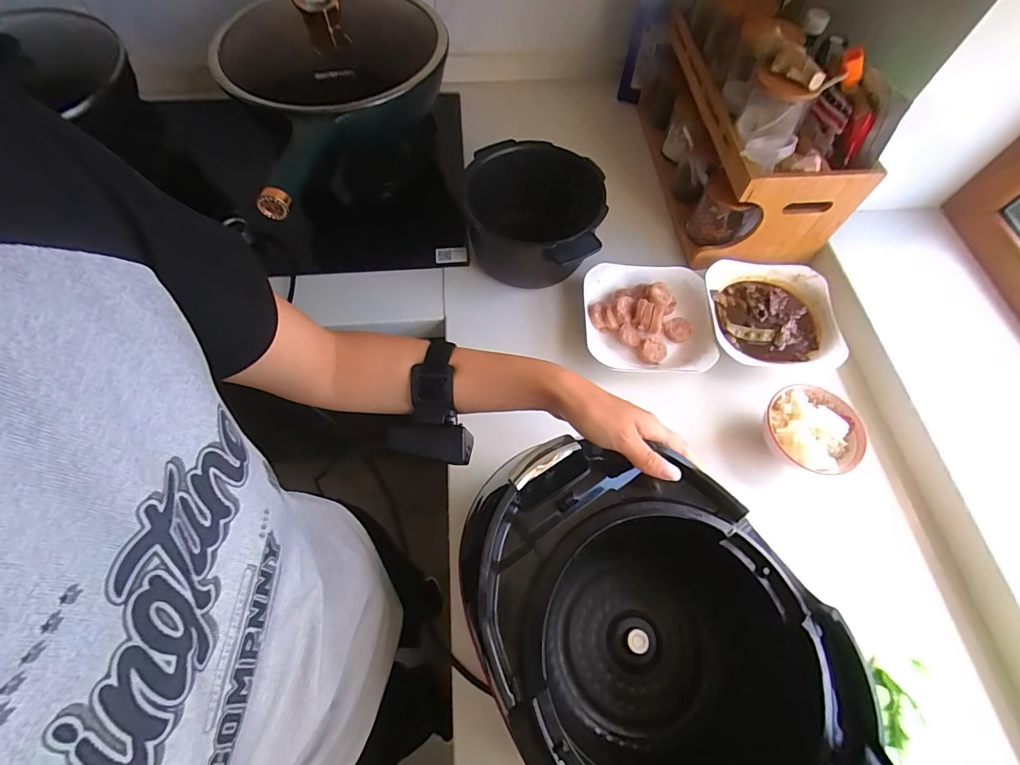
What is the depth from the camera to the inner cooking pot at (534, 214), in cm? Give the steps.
Opposite edges: (534, 140), (534, 289)
Real size across the line of sight ≈ 22.0 cm
Apparent size = 289 - 140 = 149 px
Focal length ≈ 430 px
Distance = focal length * real size / apparent size = 430 * 22.0 / 149 = 63.5 cm
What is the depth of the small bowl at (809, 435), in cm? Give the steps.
Opposite edges: (766, 429), (865, 429)
Real size across the line of sight ≈ 12.1 cm
Apparent size = 865 - 766 = 99 px
Distance = focal length * real size / apparent size = 430 * 12.1 / 99 = 52.6 cm
